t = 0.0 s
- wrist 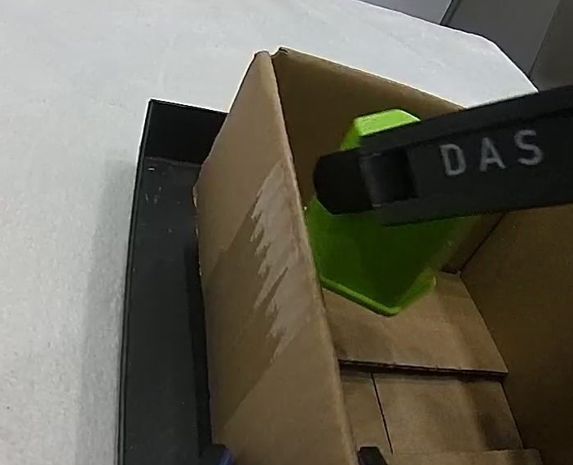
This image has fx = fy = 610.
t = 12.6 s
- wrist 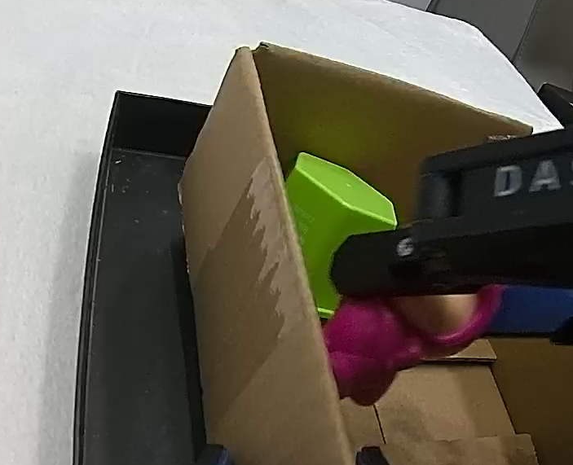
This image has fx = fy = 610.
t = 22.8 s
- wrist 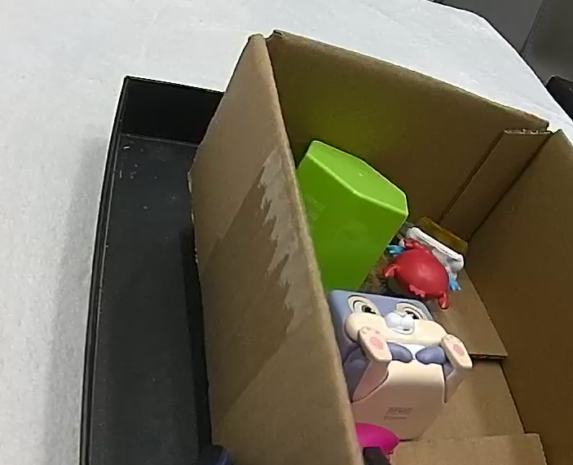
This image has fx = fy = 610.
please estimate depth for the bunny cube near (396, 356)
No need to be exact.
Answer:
about 201 mm
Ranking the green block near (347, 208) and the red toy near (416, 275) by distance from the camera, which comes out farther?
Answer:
the red toy
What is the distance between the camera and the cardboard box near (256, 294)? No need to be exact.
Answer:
about 165 mm
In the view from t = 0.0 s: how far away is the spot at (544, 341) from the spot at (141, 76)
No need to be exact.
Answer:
about 310 mm
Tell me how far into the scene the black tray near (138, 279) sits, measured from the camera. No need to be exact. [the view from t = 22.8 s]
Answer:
about 252 mm
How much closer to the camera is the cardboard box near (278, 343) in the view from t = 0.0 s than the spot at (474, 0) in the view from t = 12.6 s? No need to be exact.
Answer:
1432 mm
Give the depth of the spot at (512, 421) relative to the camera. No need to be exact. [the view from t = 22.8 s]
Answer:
about 260 mm
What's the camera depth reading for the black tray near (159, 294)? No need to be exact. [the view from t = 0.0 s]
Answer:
about 258 mm
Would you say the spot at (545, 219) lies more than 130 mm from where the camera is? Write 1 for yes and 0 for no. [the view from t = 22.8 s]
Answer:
1
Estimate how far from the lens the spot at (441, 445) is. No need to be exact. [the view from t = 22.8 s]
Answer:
about 223 mm
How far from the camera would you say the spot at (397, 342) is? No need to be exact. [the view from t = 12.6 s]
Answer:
about 164 mm
